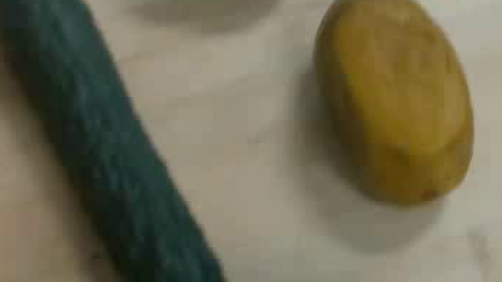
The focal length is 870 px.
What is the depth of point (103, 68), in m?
0.34
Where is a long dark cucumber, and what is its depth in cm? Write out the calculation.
Location: (51, 39)
Endpoints: (64, 165), (141, 127)
Apparent span = sqrt((141 - 64)**2 + (165 - 127)**2) = 86 px
Physical span ~ 3.2 cm
Distance = focal length * physical span / apparent span = 870 * 3.2 / 86 = 32.4 cm
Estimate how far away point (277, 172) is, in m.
0.36
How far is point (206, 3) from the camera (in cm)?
38.7
